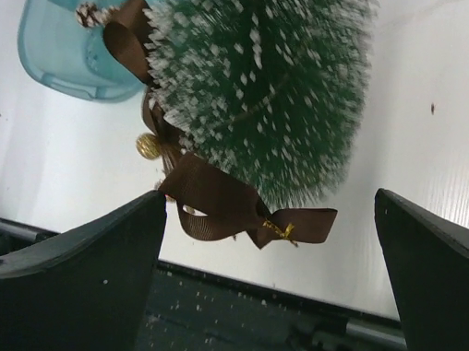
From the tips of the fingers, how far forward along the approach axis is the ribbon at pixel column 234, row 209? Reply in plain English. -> About 0.7 cm.
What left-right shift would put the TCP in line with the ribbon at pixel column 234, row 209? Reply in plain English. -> 1.7 cm to the left, more or less.
